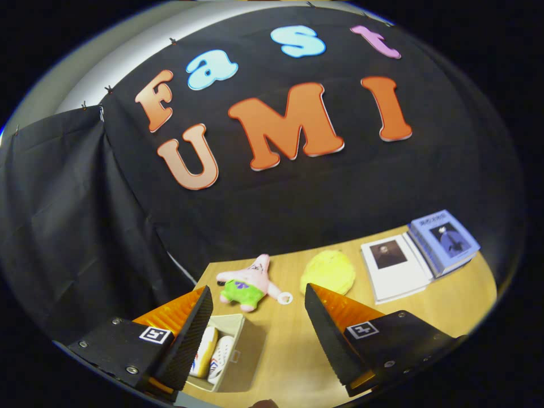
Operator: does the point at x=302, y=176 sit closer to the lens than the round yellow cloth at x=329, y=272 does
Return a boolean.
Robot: false
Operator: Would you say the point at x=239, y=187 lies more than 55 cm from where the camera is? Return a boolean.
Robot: true
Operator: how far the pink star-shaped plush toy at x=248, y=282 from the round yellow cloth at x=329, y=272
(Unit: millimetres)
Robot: 249
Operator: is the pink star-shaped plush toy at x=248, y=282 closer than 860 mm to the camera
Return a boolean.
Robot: true
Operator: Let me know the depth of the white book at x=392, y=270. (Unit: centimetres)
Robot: 43.6
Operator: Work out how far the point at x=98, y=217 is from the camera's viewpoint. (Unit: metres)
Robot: 0.625
